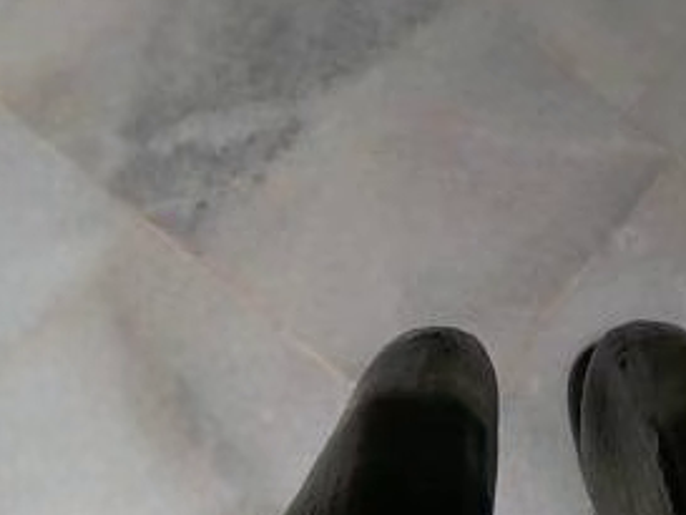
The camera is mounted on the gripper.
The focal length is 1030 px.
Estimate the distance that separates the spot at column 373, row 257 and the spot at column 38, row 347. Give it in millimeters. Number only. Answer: 239
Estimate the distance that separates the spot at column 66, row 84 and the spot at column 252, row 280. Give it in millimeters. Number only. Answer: 188
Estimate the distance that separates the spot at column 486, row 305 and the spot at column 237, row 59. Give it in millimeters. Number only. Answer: 236
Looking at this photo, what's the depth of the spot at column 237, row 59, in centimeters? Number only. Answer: 70.2
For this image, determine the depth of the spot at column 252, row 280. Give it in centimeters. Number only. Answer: 69.3
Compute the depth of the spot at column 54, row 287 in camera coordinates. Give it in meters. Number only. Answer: 0.721
